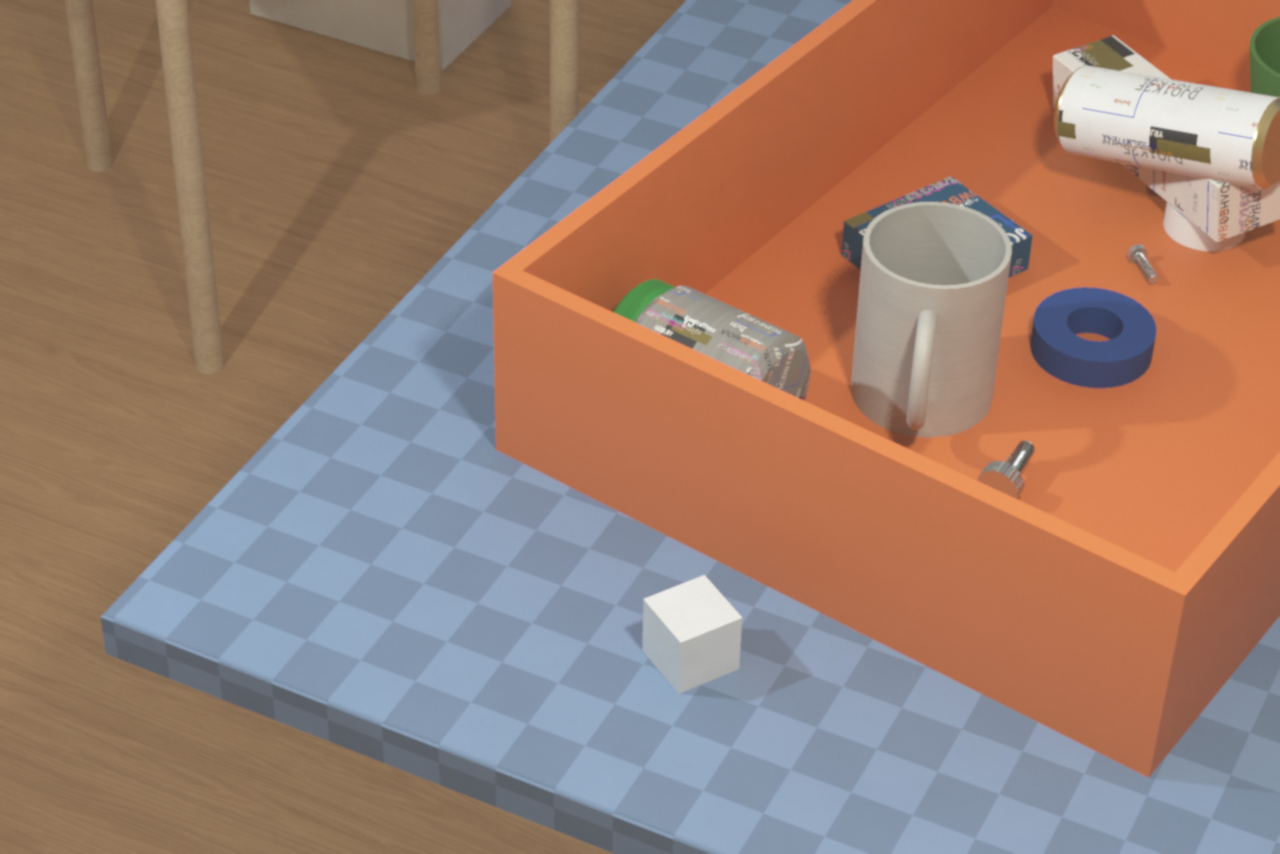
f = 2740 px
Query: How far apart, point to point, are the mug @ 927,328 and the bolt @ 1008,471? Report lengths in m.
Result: 0.09
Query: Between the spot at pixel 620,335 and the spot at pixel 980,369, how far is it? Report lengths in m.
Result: 0.22
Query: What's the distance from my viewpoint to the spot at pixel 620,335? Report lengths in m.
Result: 1.38
